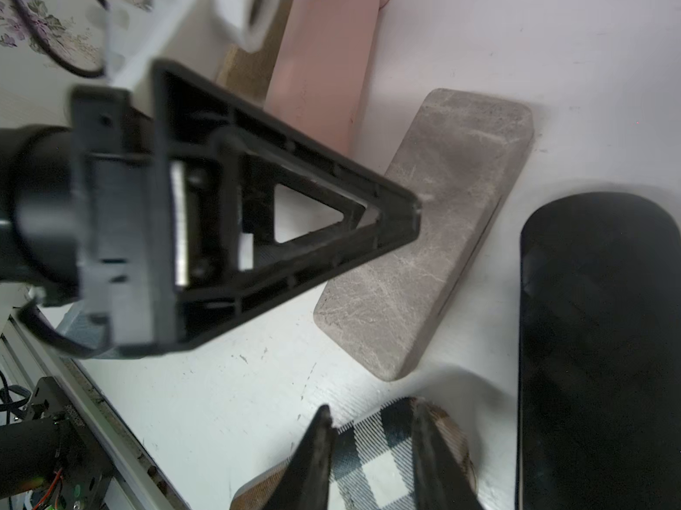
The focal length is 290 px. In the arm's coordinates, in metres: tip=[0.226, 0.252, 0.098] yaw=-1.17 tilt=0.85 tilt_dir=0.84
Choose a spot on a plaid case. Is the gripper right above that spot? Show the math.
Plaid case: pixel (379, 450)
Spot straight below the gripper: (430, 387)
Error right in the image ≈ -0.016 m
Error up in the image ≈ -0.023 m
Image right, in the arm's axes = (cos(yaw), sin(yaw)) = (cos(-1.17), sin(-1.17)) = (0.390, -0.921)
Image up, in the arm's axes = (-sin(yaw), cos(yaw)) = (0.921, 0.390)
Move = error right × image right + error up × image up = -0.016 × (0.390, -0.921) + (-0.023) × (0.921, 0.390) = (-0.027, 0.006) m
Target = tip + move = (0.226, 0.252) + (-0.027, 0.006) = (0.199, 0.258) m
Distance to move = √((-0.027)² + 0.006²) = 0.028 m
Lined up (within 0.02 m)? 0.028 ≥ 0.02, so no
